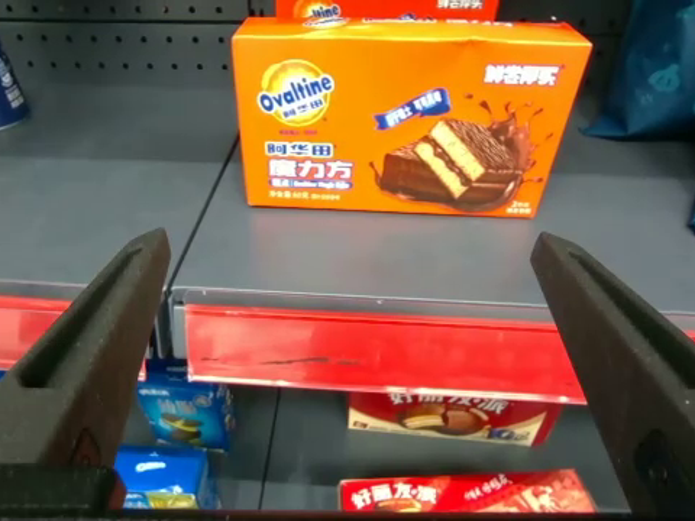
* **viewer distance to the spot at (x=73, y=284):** 0.242 metres
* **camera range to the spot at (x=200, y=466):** 0.478 metres
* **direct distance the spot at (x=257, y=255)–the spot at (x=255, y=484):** 0.423 metres
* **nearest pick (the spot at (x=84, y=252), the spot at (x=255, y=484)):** The spot at (x=84, y=252)
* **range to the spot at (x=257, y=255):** 0.271 metres
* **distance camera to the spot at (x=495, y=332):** 0.242 metres
